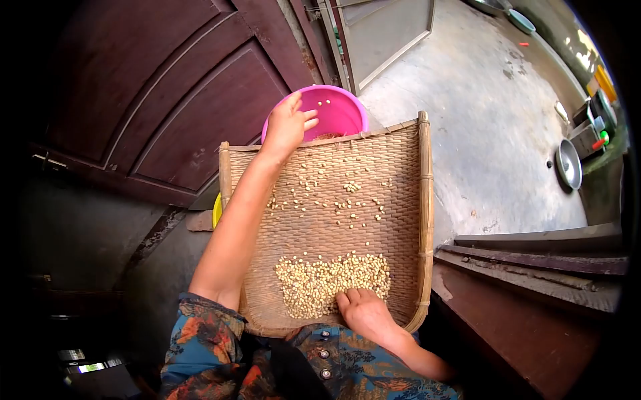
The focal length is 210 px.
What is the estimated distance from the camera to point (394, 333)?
26.1 cm

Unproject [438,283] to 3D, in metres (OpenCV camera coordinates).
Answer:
(0.327, 0.237, 0.480)

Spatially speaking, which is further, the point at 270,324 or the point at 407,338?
the point at 270,324

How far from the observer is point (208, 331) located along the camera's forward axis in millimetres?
179

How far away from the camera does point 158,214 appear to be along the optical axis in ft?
2.898

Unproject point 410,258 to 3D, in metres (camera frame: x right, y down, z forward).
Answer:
(0.157, 0.106, 0.331)

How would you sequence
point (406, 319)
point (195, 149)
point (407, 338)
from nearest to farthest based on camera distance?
point (407, 338), point (406, 319), point (195, 149)

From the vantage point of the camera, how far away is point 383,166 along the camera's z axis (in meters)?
0.402

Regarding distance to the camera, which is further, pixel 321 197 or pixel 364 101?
pixel 364 101

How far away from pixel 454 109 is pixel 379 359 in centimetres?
120.1

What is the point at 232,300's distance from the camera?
26.0cm

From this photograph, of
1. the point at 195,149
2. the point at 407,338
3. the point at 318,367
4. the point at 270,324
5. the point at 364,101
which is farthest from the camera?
the point at 364,101

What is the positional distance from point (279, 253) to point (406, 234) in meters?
0.265

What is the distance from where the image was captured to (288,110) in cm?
28.5

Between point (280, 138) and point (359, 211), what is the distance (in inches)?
8.59

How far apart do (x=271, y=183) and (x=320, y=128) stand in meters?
0.639

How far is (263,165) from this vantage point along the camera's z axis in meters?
0.264

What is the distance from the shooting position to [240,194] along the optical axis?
10.11 inches

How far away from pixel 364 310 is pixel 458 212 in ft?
2.459

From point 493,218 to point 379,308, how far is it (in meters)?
0.899

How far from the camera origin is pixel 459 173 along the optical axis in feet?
2.775

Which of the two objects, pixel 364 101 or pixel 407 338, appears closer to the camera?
pixel 407 338

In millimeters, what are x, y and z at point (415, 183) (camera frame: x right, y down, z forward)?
(170, -30, 349)
